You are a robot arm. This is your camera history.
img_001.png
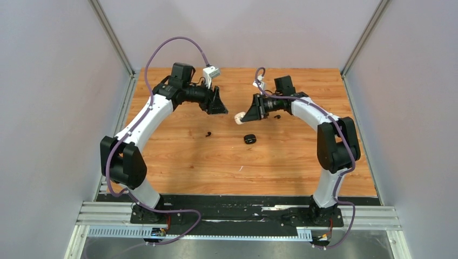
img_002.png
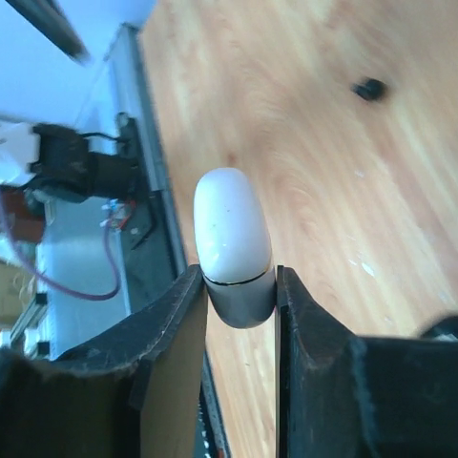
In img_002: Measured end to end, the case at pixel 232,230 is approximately 51 millimetres.
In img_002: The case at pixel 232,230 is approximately 22 millimetres in width.
